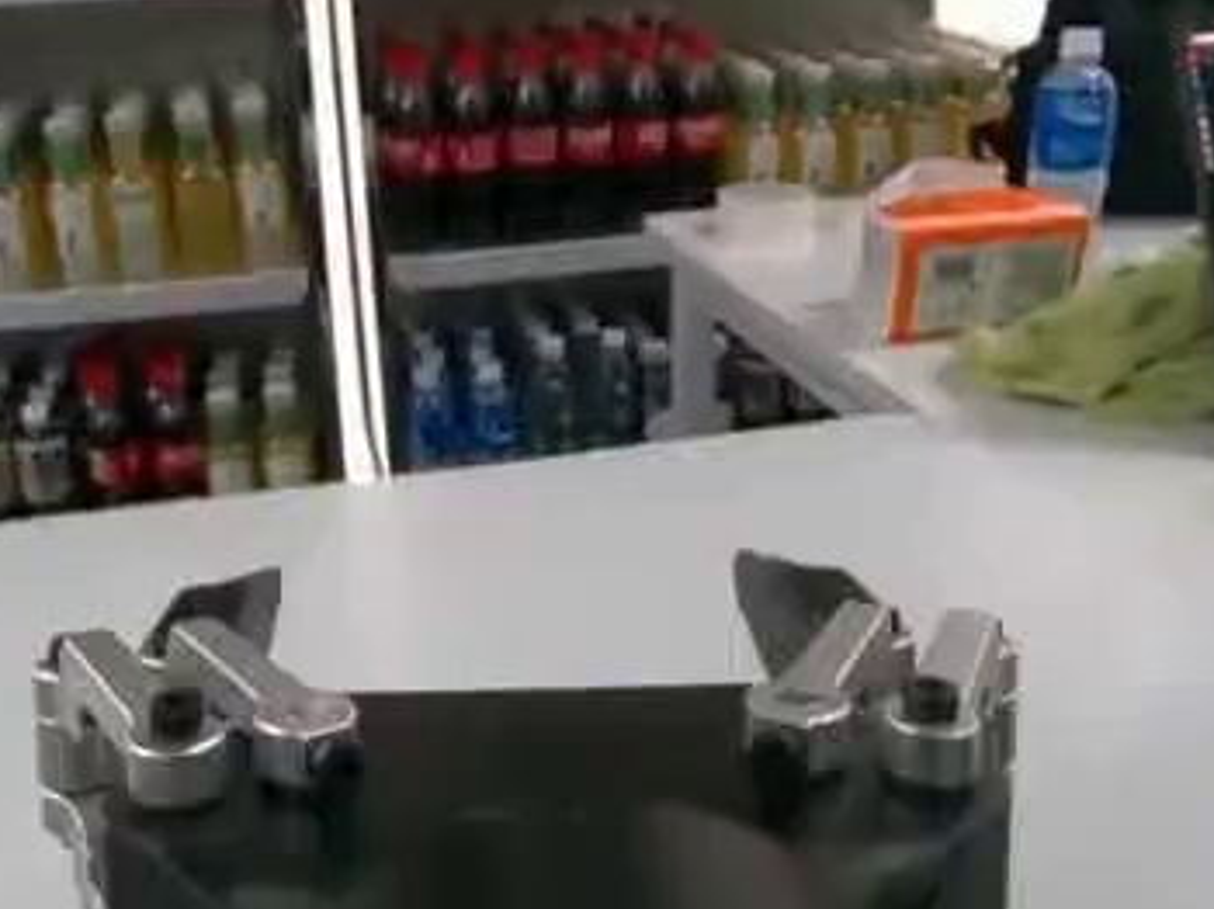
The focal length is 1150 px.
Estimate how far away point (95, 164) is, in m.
1.333
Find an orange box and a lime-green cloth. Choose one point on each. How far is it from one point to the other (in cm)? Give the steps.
Orange box: at (972, 248), depth ≈ 83.2 cm
Lime-green cloth: at (1118, 352), depth ≈ 70.7 cm
Gap across the image ≈ 8.4 cm
Depth gap = 83.2 - 70.7 = 12.5 cm
Distance = sqrt(gap across the image^2 + depth gap^2) = sqrt(8.4^2 + 12.5^2) = 15.1 cm
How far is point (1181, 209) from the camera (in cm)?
117.1
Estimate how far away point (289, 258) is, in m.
1.370
